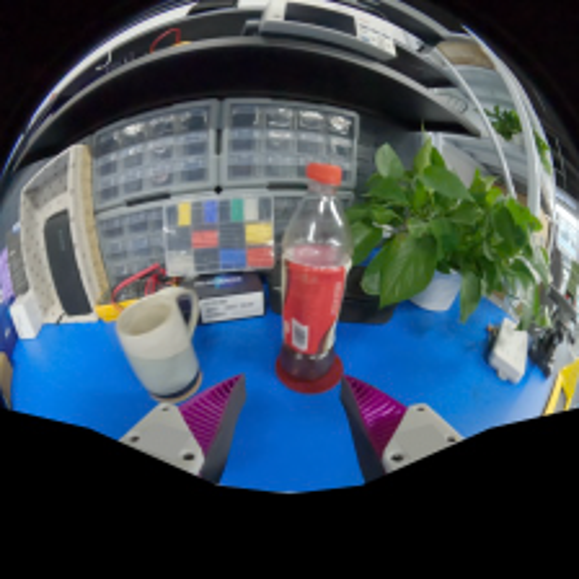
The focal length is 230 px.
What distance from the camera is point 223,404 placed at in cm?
10.5

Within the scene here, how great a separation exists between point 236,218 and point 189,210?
8.2 centimetres

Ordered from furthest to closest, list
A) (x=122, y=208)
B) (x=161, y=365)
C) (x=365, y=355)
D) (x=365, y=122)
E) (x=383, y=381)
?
(x=365, y=122) → (x=122, y=208) → (x=365, y=355) → (x=383, y=381) → (x=161, y=365)

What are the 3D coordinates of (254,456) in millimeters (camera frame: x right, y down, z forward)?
(-35, 162, 170)

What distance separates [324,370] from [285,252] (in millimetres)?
150

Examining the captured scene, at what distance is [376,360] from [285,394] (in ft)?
0.443

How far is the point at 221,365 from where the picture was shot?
27.5 centimetres

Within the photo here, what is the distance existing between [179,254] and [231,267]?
0.094 metres

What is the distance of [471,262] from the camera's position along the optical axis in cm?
25.2

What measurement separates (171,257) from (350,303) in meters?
0.304

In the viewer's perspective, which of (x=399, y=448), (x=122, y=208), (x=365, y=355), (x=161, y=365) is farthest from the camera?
(x=122, y=208)

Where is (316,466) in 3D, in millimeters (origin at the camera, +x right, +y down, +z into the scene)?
(24, 168, 161)

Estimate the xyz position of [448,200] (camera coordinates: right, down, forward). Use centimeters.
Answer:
(22.7, -12.6, 24.6)

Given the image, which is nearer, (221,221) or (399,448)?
(399,448)

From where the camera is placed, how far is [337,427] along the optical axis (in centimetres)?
20.2

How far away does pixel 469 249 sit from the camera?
261 mm

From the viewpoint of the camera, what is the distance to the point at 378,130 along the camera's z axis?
1.675 ft

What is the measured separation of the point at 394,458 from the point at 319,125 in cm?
48.0

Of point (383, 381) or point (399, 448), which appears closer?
point (399, 448)

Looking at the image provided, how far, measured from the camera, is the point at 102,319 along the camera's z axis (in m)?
0.319

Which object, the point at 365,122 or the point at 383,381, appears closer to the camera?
the point at 383,381

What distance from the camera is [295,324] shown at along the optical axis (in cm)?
22.1

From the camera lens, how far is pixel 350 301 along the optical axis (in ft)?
1.088
